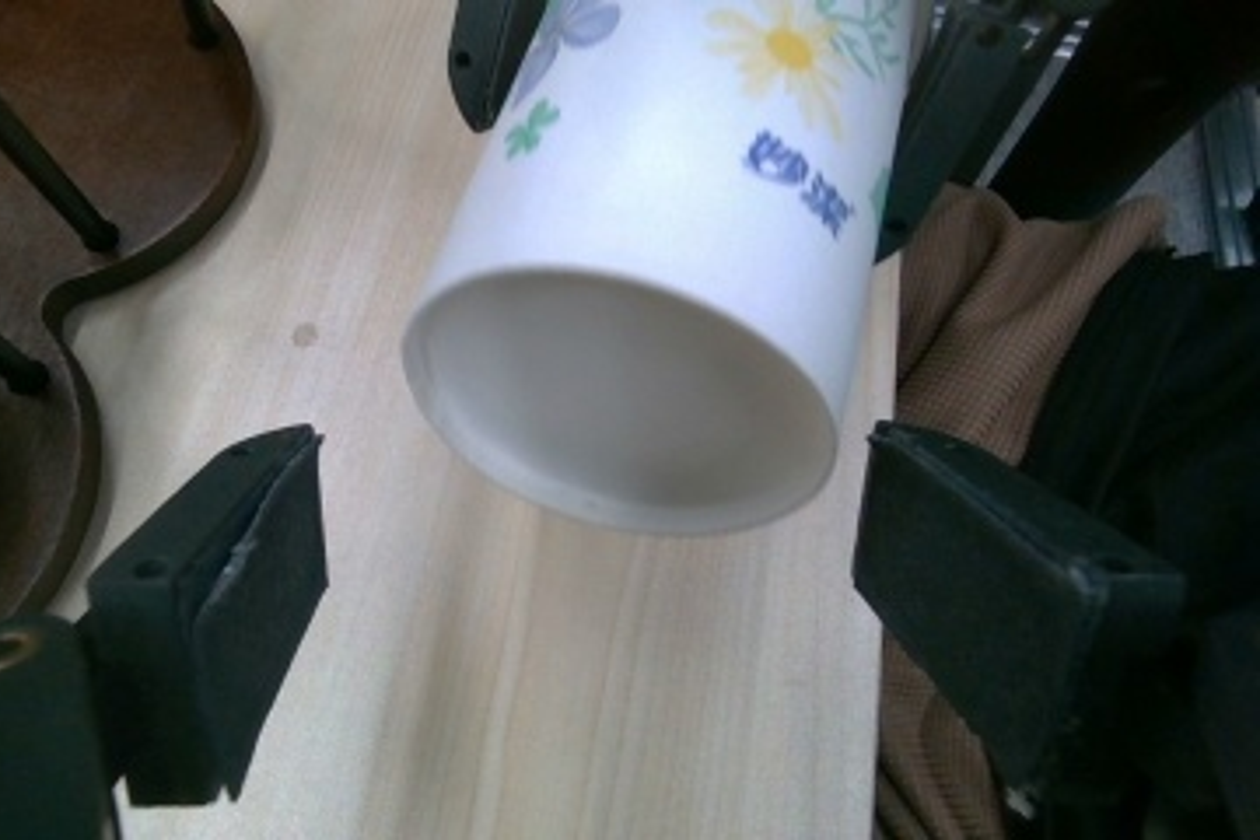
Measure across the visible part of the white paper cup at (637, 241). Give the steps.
Real span ≈ 4.7 cm
Edges: (459, 210), (866, 282)
Apparent span = √((866 - 459)² + (282 - 210)²) = 413 px
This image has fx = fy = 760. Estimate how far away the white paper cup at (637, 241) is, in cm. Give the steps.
Distance from the camera = focal length × real span / apparent span = 760 × 4.7 / 413 = 8.6 cm
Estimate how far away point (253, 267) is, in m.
0.19
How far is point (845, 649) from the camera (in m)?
0.17
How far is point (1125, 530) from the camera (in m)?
0.24
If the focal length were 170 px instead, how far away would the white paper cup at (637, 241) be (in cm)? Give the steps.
Distance from the camera = focal length × real span / apparent span = 170 × 4.7 / 413 = 1.9 cm
